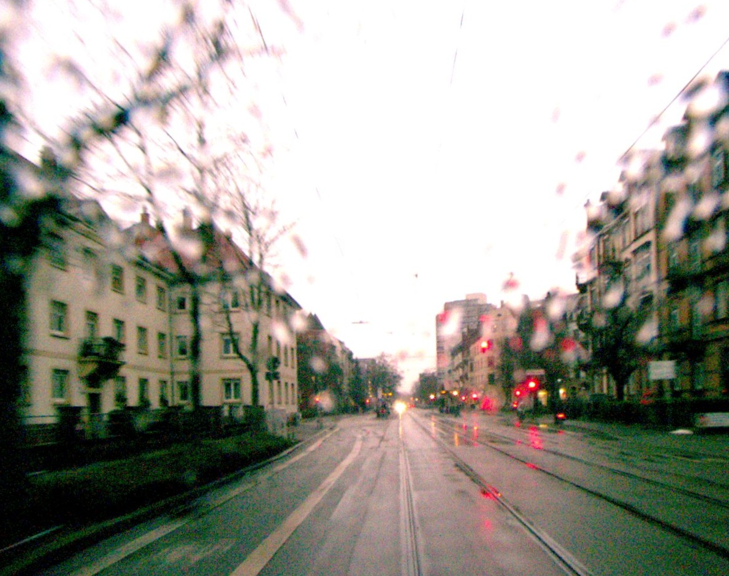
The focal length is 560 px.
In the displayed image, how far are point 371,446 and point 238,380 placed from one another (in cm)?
1812

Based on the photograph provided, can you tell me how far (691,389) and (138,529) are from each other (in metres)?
33.1

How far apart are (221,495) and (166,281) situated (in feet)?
94.5

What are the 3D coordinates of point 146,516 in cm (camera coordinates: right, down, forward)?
(-332, 348, 820)

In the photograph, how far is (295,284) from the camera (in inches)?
809

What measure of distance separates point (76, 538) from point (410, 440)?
18834mm

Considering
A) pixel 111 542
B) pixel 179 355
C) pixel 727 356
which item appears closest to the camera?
pixel 111 542

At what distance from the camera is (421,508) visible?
8.45 metres

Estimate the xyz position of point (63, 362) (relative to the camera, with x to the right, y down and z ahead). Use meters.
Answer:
(-13.17, 3.46, 25.24)

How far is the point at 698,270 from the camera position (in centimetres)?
3251

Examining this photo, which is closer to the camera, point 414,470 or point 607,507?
point 607,507

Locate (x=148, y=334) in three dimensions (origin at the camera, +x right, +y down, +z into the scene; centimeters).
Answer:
(-1266, 295, 3398)

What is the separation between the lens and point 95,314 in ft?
94.2

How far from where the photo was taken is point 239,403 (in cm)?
3645

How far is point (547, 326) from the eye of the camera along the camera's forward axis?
241 ft

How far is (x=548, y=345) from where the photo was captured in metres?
68.7

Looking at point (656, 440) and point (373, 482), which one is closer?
point (373, 482)

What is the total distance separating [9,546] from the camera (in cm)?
612

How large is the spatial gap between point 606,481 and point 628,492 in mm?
1368

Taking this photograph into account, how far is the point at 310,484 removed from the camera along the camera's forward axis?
11.5 metres

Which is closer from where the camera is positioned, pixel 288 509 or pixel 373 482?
pixel 288 509

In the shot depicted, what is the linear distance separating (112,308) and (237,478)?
2053 cm

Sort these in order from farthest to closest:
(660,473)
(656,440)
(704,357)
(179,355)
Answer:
(179,355) > (704,357) > (656,440) > (660,473)
